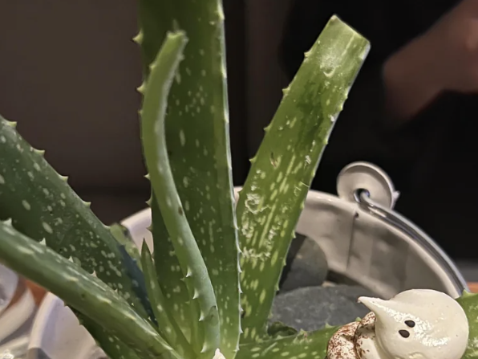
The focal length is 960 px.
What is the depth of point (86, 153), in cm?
50.9
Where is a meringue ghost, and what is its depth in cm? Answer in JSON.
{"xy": [397, 343], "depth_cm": 26.4}
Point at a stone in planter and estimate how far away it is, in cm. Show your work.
Pixel: (319, 306)
Edges: (272, 312), (371, 294)
Apparent span = sqrt((371 - 272)^2 + (312 - 294)^2) = 101 px
Physical span ≈ 3.9 cm
Distance from the camera = focal length * physical span / apparent span = 960 * 3.9 / 101 = 37.1 cm
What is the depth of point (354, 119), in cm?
45.3
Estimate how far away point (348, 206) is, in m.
0.38
